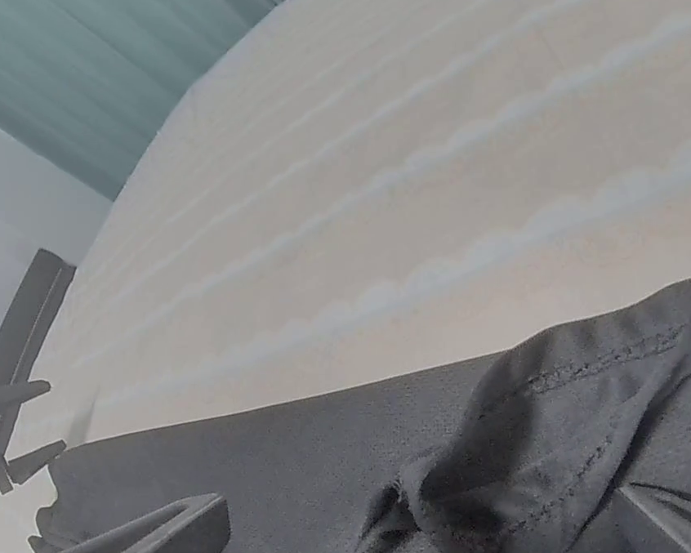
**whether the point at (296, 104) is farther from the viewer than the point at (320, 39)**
no

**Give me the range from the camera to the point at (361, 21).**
44.3 cm

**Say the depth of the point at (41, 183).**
210.3 cm

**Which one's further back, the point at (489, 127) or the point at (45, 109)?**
the point at (45, 109)

